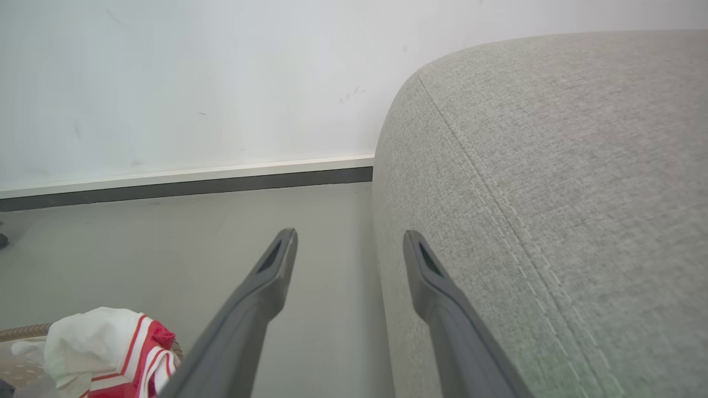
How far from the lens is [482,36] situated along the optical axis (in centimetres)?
44.2

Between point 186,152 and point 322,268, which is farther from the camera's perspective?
point 186,152

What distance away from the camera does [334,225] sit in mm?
566

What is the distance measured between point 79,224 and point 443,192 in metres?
0.846

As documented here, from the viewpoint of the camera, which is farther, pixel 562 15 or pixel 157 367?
pixel 562 15

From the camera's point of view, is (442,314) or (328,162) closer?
(442,314)

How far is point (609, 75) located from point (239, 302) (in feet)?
0.712

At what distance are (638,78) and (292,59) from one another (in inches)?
18.22

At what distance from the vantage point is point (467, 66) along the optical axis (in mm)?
209

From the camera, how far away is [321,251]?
521mm

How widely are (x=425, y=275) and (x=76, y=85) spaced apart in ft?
2.354

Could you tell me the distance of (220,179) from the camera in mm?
626

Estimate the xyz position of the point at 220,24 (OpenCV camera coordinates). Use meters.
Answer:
(-0.214, -0.316, 0.419)

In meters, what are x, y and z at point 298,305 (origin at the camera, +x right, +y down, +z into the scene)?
(-0.092, 0.142, 0.447)

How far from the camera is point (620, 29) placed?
0.429 m

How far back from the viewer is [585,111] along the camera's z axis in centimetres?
12.8

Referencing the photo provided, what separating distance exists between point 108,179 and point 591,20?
1.026m

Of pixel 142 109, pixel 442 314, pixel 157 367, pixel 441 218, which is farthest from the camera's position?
pixel 142 109

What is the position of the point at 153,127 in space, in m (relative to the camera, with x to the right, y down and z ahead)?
(-0.411, -0.189, 0.537)

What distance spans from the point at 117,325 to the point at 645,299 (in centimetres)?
37.6

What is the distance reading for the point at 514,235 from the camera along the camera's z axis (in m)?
0.108

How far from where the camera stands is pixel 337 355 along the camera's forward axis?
0.388 m

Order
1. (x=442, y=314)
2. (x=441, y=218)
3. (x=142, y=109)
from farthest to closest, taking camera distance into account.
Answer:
(x=142, y=109), (x=441, y=218), (x=442, y=314)
